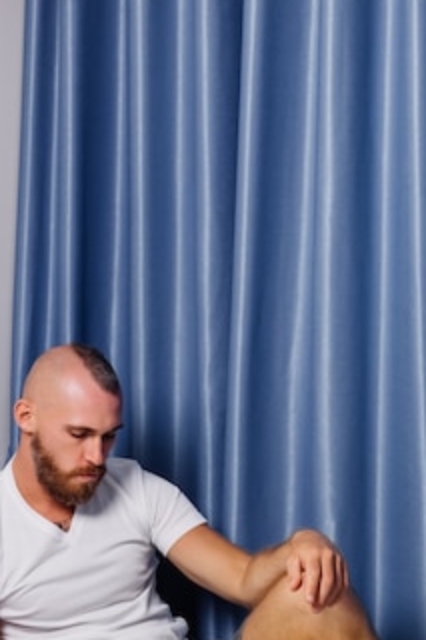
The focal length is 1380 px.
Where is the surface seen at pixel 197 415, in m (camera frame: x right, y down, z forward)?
(-0.03, 0.18, 2.67)

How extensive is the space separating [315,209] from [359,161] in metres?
0.12

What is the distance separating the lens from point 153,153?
8.94 feet

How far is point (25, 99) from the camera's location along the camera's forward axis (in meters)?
2.82

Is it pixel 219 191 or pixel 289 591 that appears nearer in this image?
pixel 289 591

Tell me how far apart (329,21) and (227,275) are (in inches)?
19.9

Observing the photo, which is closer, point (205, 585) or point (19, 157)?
point (205, 585)

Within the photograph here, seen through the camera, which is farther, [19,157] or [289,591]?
[19,157]

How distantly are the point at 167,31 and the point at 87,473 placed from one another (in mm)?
943

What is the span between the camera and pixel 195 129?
2.68 m

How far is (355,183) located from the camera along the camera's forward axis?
2.48 meters

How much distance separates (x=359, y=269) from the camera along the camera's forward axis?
249 cm

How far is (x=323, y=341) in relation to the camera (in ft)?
8.11

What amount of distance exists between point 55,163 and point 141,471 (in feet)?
2.31

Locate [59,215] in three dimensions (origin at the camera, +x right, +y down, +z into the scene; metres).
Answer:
(-0.31, -0.21, 2.79)

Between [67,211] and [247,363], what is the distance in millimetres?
499

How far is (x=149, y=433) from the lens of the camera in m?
2.70

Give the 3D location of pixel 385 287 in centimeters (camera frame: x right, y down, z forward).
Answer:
(30, -6, 242)

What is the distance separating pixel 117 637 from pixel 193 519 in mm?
252

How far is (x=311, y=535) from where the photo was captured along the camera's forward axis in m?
2.08

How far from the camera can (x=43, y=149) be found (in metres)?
2.83
